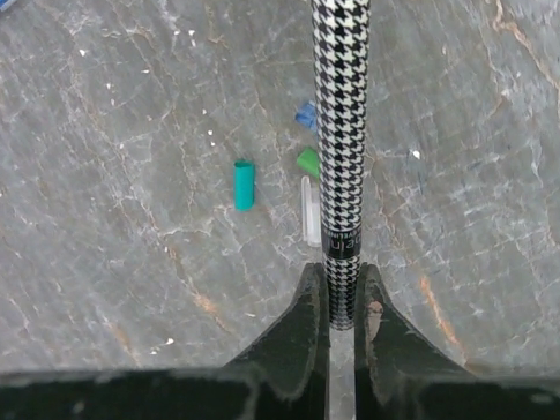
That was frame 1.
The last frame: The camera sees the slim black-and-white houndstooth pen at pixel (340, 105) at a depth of nine centimetres.
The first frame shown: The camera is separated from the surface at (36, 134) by thirty-nine centimetres.
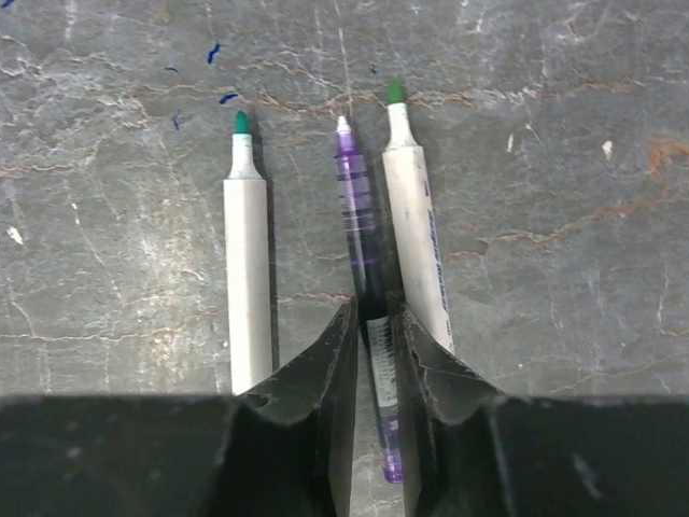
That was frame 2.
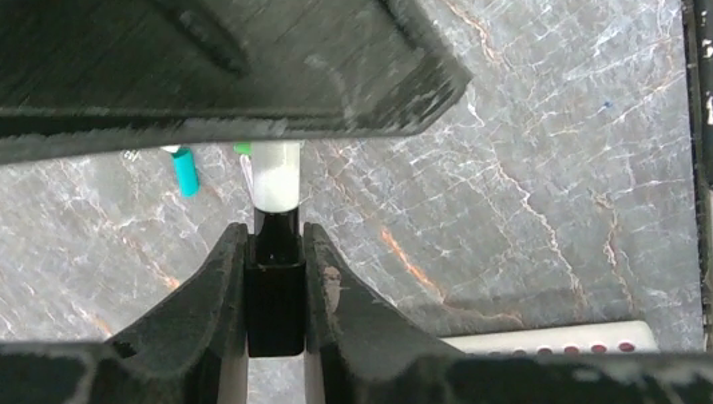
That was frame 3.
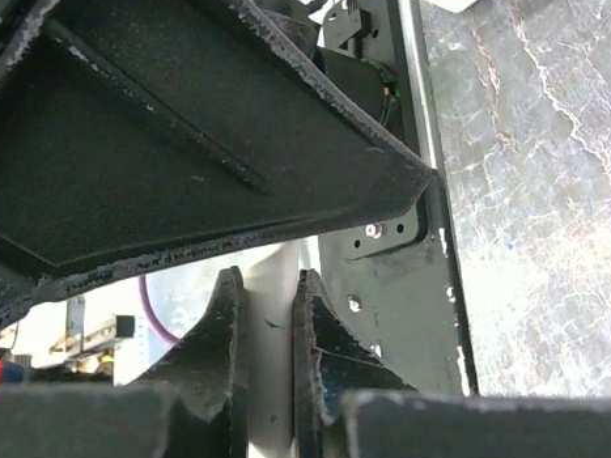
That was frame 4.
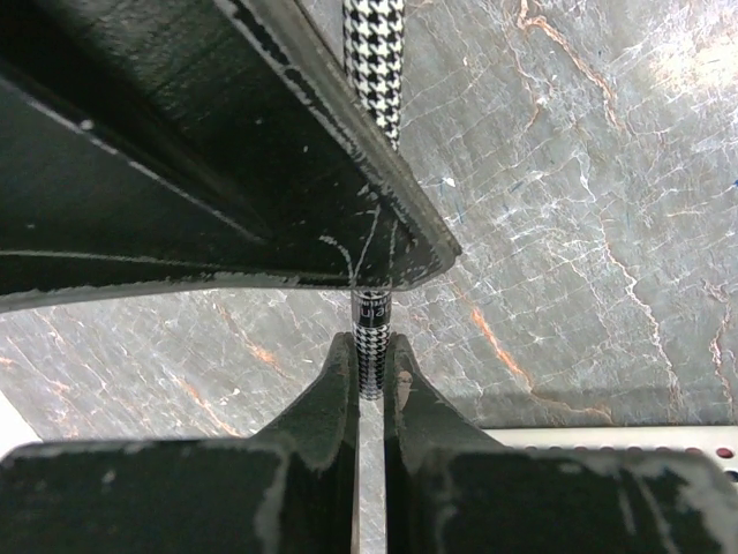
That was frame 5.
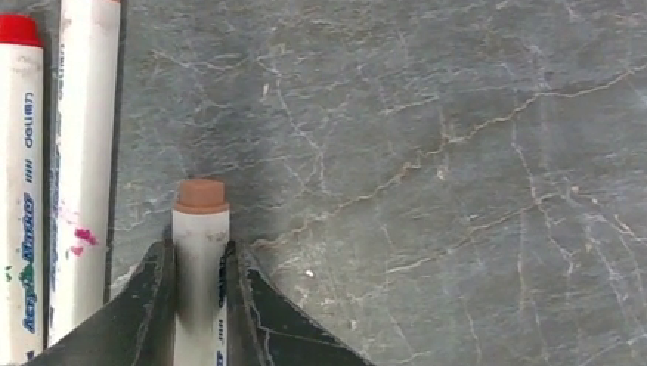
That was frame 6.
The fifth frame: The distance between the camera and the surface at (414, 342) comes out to thirty-two centimetres.
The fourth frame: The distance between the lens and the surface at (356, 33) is forty-one centimetres.
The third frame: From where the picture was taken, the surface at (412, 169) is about thirty-four centimetres away.
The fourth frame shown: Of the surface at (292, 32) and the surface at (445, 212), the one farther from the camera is the surface at (445, 212).
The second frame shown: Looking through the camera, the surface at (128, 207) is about fifteen centimetres away.
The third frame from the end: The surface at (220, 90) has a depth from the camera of ten centimetres.
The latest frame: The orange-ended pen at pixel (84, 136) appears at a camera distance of fourteen centimetres.
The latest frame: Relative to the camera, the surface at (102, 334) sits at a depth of nine centimetres.
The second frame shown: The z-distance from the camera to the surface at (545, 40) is fourteen centimetres.
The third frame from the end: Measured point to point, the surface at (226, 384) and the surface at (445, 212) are twenty-eight centimetres apart.
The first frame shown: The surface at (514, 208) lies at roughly twenty-seven centimetres from the camera.
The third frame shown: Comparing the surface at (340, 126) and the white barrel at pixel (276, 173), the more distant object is the white barrel at pixel (276, 173).
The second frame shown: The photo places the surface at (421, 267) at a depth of fourteen centimetres.
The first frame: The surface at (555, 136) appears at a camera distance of twenty-four centimetres.
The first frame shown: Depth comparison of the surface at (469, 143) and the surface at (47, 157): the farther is the surface at (47, 157).
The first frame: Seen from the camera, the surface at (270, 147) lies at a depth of thirty-one centimetres.
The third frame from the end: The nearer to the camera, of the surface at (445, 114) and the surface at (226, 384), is the surface at (226, 384).
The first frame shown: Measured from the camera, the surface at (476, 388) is three centimetres away.
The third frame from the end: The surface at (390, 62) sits thirty-eight centimetres from the camera.
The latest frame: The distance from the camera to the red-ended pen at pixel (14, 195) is thirteen centimetres.
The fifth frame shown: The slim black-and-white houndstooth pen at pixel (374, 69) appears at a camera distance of eight centimetres.
